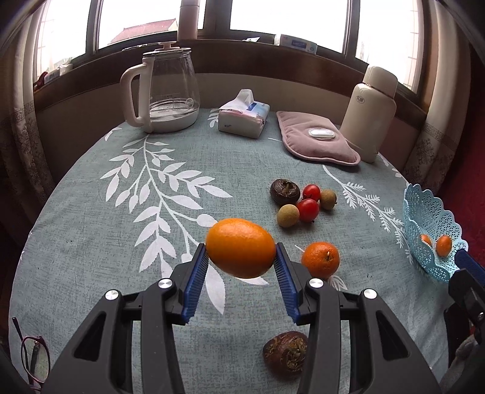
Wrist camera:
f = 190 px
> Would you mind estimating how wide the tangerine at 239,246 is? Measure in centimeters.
Probably around 4 cm.
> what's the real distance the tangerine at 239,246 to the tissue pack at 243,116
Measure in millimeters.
It comes to 319 mm.
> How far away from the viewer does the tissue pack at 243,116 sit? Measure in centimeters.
35 cm.
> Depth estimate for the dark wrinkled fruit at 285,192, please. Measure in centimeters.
The dark wrinkled fruit at 285,192 sits about 24 cm away.
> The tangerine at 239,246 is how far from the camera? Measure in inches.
Around 4 in.
